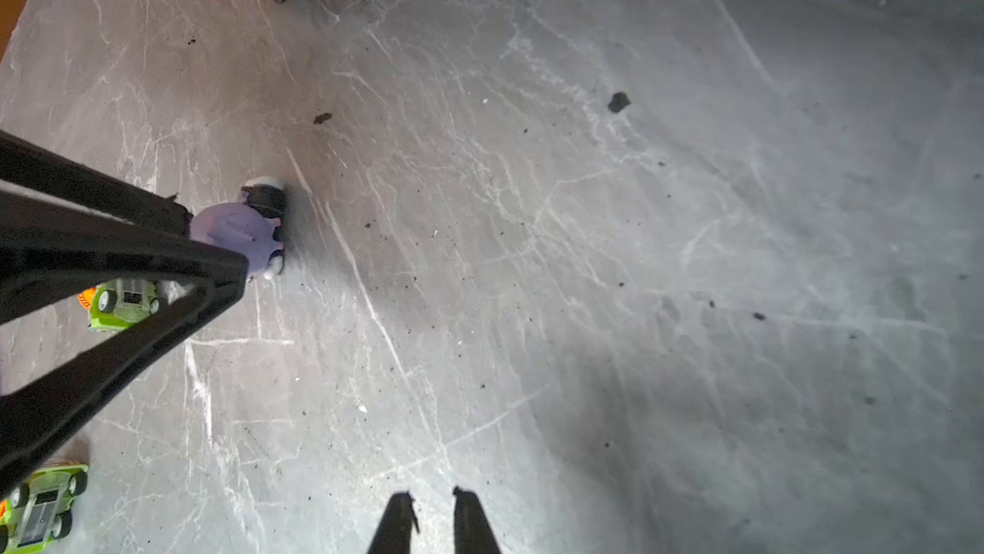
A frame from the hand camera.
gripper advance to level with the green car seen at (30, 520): 8.2 cm
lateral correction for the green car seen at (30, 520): left
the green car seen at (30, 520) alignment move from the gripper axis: left by 20.6 cm; down by 12.0 cm
